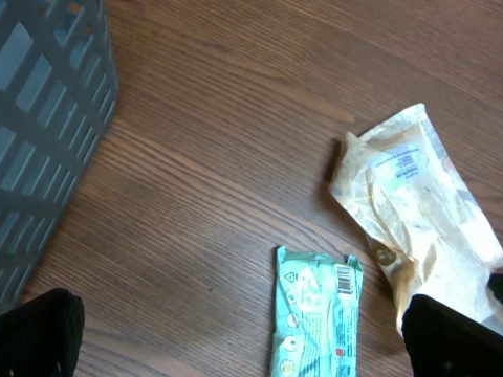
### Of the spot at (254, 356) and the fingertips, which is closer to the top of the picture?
The fingertips are nearer the top of the picture than the spot at (254, 356).

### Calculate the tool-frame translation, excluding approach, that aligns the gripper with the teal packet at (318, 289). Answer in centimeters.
To center the teal packet at (318, 289) on the tool axis, the gripper moves 6.9 cm to the right and 13.5 cm down.

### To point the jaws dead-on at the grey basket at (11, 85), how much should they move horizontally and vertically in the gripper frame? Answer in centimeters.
The sideways and vertical offset from the gripper's axis to the grey basket at (11, 85) is 9.5 cm to the left and 4.9 cm up.

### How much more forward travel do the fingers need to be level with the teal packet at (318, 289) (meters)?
Along the tool axis, the teal packet at (318, 289) sits beyond the tool tip by 0.156 m.

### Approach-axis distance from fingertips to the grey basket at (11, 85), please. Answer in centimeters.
The grey basket at (11, 85) lies ahead of the gripper tips, along the gripper axis, by 7.6 cm.

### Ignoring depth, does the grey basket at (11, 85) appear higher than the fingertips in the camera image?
Yes.

